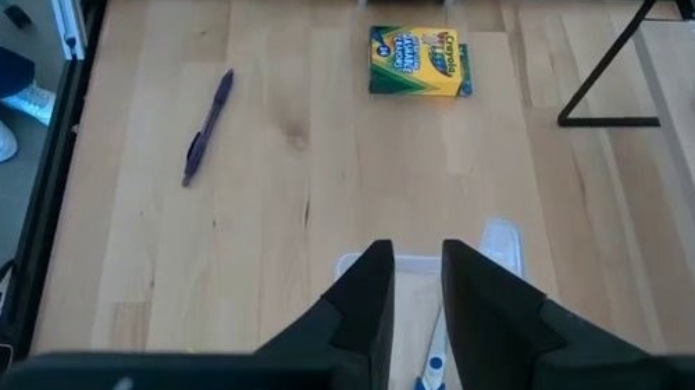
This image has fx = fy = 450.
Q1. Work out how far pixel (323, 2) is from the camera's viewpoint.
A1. 54.8 centimetres

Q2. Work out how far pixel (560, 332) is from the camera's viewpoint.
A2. 6.3 centimetres

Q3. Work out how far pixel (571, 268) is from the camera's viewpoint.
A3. 43.7 centimetres

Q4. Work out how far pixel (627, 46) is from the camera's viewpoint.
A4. 54.5 centimetres

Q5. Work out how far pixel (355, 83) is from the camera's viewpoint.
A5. 50.7 centimetres

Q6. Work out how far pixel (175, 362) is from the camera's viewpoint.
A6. 3.6 centimetres

